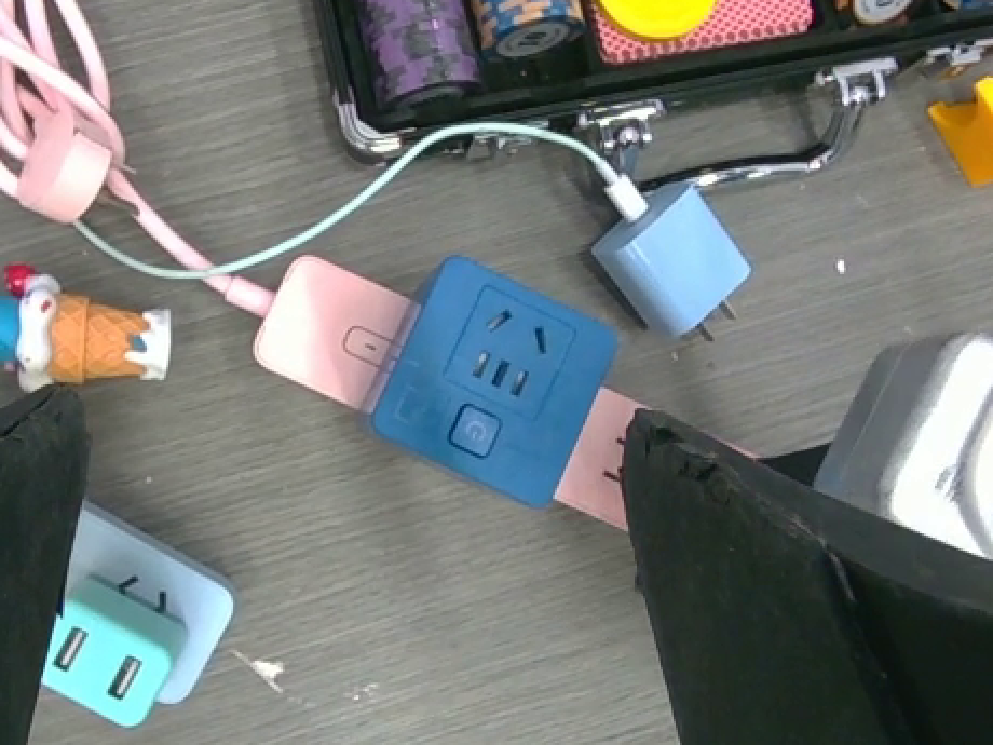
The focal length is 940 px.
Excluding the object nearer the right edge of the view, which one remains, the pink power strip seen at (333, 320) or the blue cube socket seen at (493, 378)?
The pink power strip.
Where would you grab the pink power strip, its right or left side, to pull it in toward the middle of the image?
Right.
